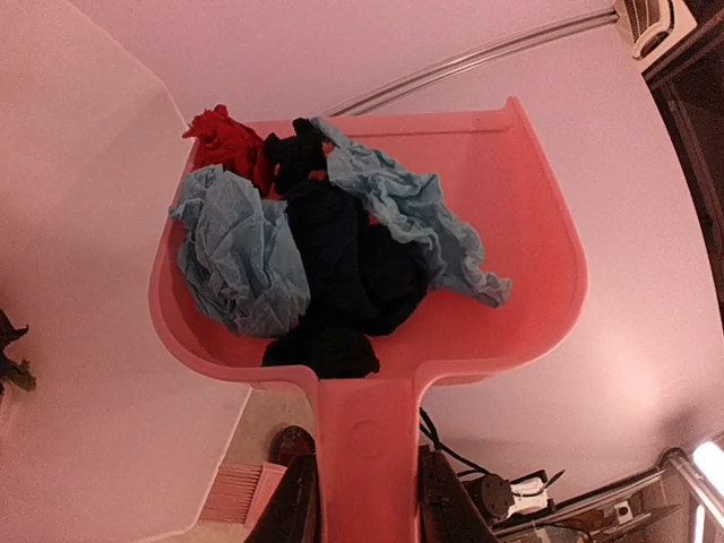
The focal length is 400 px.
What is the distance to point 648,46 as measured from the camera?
1797 mm

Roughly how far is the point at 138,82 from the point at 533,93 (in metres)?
0.764

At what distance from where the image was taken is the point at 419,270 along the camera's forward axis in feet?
0.441

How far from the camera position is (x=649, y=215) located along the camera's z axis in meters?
0.679

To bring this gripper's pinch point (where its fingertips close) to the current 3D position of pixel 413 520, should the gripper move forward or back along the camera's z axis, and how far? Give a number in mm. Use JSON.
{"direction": "back", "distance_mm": 20}

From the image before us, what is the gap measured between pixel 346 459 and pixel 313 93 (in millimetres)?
680

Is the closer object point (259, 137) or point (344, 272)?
point (344, 272)

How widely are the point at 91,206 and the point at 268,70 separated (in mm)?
417

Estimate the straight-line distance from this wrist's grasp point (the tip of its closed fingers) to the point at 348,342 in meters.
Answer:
0.039

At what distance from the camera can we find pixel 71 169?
0.629ft

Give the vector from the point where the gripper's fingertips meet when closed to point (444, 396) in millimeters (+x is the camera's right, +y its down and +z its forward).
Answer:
(172, 216, 725)

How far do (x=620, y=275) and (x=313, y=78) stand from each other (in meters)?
0.702

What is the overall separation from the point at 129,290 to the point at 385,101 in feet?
2.267

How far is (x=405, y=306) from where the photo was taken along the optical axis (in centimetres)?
13.0

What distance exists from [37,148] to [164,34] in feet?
0.944

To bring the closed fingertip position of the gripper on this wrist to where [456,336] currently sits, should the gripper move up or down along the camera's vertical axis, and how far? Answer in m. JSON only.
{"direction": "up", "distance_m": 0.028}

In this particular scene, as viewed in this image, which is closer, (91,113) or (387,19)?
(91,113)

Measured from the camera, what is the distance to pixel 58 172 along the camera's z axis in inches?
7.43

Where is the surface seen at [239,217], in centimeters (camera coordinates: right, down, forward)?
(-3.9, -1.7, 12.0)

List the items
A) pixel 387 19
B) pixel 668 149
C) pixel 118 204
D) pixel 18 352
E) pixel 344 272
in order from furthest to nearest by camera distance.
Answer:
pixel 668 149 > pixel 387 19 > pixel 18 352 > pixel 118 204 > pixel 344 272

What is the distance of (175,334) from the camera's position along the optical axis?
109 mm

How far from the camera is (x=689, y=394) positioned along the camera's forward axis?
67.9 centimetres

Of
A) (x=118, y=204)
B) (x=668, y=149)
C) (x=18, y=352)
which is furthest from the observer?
(x=668, y=149)

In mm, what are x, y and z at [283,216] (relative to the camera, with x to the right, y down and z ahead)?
(-25, -17, 124)

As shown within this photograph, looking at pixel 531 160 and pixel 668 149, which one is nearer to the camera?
pixel 531 160

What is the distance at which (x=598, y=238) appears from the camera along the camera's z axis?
0.712 metres

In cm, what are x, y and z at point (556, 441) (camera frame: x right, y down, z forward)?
(43.1, 37.9, 76.8)
